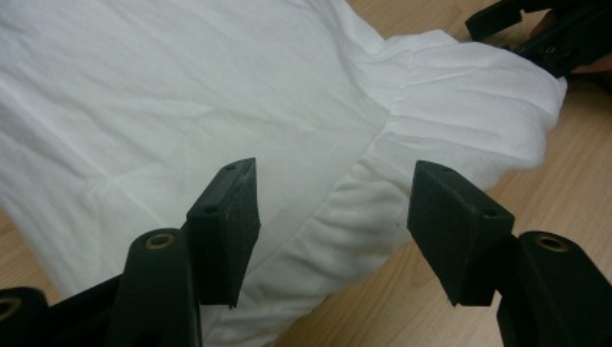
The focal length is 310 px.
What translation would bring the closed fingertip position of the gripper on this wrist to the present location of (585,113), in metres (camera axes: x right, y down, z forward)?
(0.208, -0.055, 0.129)

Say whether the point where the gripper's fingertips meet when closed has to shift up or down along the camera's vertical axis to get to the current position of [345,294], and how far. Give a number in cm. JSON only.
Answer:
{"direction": "down", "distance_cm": 6.1}

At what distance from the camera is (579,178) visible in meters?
0.21

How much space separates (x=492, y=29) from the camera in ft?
0.94

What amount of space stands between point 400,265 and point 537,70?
0.506ft

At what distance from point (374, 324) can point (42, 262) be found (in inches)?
8.15

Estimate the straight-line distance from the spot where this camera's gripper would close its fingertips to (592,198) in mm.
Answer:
197

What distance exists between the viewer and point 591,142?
22.7 centimetres

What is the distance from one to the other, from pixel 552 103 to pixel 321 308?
18.5 centimetres

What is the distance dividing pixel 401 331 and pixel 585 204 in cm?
14.7

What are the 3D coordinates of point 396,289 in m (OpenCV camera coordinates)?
(0.051, 0.066, 0.177)

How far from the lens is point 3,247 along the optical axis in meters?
0.21

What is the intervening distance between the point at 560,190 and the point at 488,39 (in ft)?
0.55

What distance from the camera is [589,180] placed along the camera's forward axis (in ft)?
0.69

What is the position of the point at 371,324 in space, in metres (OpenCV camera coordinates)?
(0.035, 0.081, 0.169)

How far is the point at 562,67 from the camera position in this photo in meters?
0.20

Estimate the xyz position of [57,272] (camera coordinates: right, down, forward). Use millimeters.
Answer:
(-151, 60, 188)

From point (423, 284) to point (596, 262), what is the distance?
0.330 feet

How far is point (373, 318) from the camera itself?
17.0cm

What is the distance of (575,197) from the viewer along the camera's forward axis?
0.20 metres

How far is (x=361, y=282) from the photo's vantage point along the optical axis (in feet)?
0.59
